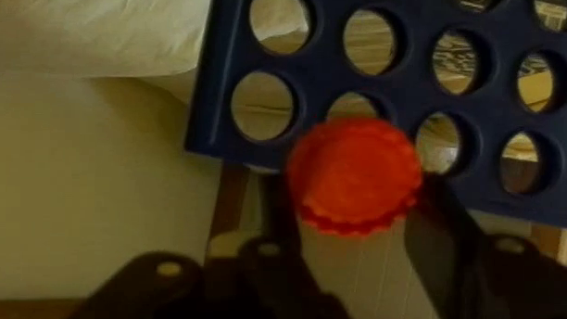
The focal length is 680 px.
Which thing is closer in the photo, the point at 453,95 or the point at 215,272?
the point at 215,272

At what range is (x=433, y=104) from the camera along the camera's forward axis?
253 mm

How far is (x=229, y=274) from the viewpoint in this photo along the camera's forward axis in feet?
0.413

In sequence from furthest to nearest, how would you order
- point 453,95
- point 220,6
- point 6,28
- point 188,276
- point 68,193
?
point 68,193 → point 6,28 → point 453,95 → point 220,6 → point 188,276

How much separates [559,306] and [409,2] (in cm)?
15.9

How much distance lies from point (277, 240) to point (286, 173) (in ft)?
0.109

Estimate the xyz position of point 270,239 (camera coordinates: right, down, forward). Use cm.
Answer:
(-0.3, 1.5, 12.9)

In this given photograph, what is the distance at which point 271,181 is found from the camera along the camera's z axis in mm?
159

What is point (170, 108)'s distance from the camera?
6.686 feet

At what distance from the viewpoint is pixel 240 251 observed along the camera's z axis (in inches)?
4.99

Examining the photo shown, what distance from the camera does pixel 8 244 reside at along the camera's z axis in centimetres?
156.3

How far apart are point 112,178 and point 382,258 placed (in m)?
0.762

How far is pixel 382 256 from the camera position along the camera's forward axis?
6.125ft

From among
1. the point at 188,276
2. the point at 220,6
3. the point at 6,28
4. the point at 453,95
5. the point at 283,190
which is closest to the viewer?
the point at 188,276

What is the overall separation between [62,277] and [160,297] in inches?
66.96

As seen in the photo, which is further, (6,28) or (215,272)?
(6,28)

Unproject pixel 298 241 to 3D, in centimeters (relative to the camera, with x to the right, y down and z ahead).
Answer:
(0.3, 1.5, 13.0)

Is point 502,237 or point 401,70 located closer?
point 502,237

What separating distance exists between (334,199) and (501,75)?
0.423 feet

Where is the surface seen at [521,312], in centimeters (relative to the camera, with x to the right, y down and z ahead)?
(3.4, 2.2, 10.3)

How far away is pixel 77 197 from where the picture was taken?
5.695 ft

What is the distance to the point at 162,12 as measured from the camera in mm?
572

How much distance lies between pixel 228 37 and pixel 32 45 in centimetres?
37.0
